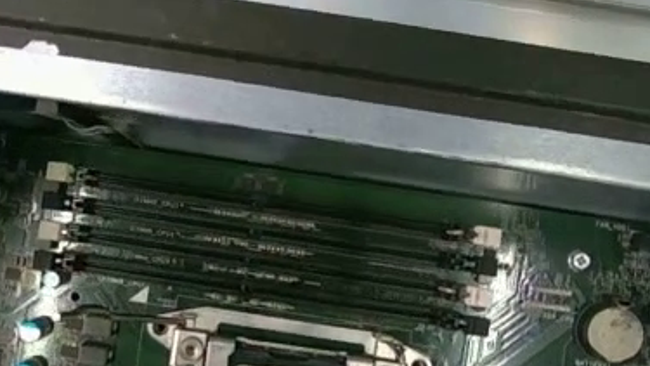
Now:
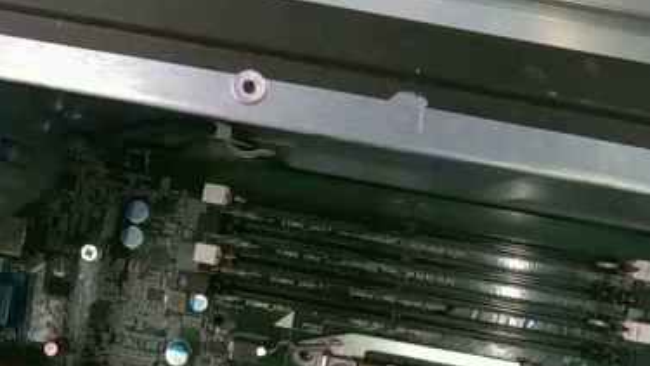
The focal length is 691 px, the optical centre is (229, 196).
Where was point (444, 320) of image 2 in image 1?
[296, 291]
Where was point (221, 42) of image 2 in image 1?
out of view
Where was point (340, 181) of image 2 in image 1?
[191, 157]
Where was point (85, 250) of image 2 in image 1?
out of view
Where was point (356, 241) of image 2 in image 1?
[207, 216]
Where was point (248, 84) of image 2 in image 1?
out of view
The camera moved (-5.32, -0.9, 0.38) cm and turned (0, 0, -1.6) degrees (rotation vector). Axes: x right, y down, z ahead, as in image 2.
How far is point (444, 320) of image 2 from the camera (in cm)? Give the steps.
In image 1: (296, 291)
Lens distortion: small
Corrected for the turn = (296, 291) rotated by (0, 0, 1.6) degrees = (293, 293)
Parallax in x = 293 - 444 = -151 px
Pixels from centre = 293 - 229 = 64 px
Depth = (focal length · move right - pixels from centre · move ahead) / parallax = (691 · (-5.32) - 64 · 0.38) / (-151) = (-3676.12 - 24.32) / (-151) = -3700.44 / (-151) = 24.5 cm
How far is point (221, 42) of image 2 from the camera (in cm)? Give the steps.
In image 1: out of view, so can't triangulate
Estimated depth ≈ 9.9 cm
